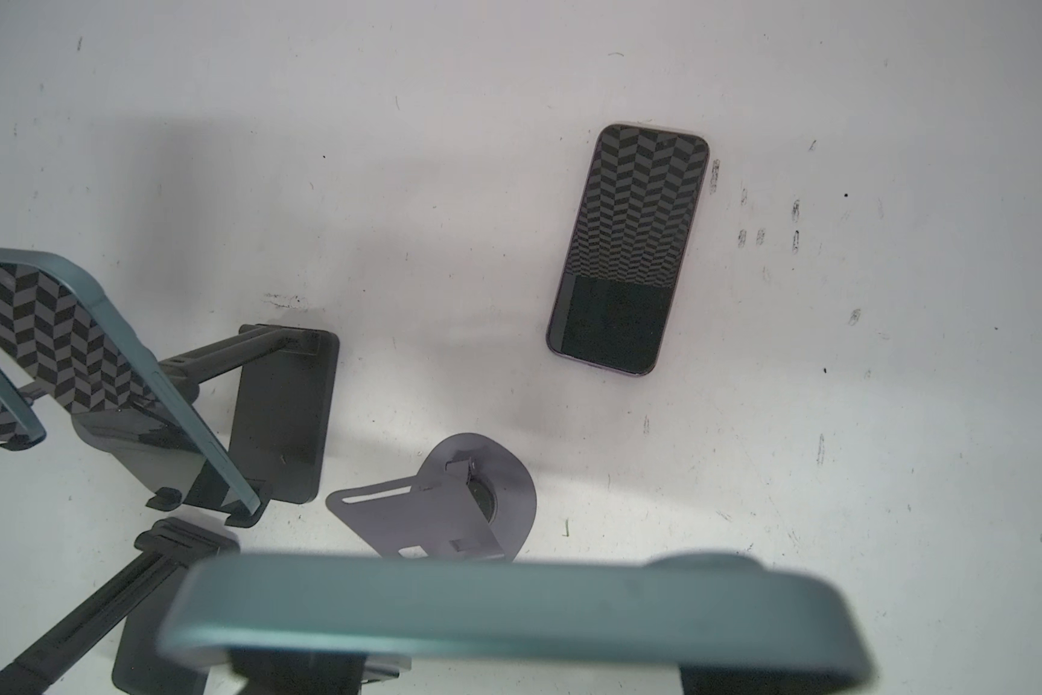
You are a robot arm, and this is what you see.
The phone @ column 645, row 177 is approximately 7.0 centimeters in width.
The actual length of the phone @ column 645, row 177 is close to 15.2 centimeters.
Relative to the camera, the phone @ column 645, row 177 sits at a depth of 26.2 centimeters.
